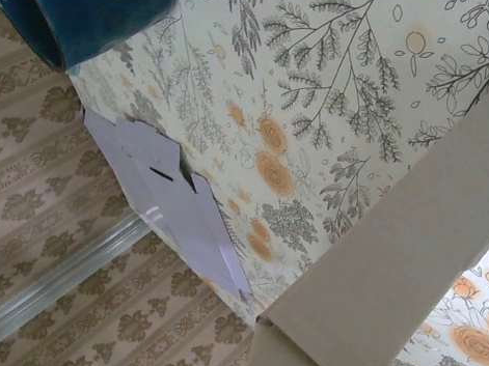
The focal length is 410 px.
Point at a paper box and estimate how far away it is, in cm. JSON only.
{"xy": [327, 339], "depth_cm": 9.8}
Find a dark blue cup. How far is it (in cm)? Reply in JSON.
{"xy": [70, 25], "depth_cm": 21.5}
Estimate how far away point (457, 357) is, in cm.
30.1
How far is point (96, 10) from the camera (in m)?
0.22
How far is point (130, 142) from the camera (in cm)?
51.4
